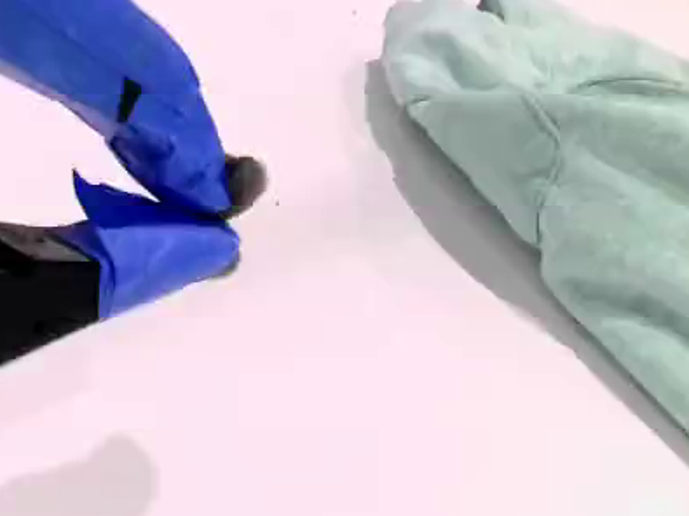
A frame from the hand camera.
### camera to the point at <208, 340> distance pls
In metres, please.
0.130 m

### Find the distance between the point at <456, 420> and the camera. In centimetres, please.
11.9 cm

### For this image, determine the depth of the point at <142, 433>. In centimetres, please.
11.3 cm

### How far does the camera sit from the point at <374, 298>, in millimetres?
141 mm

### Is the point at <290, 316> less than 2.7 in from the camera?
No

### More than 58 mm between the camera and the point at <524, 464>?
Yes

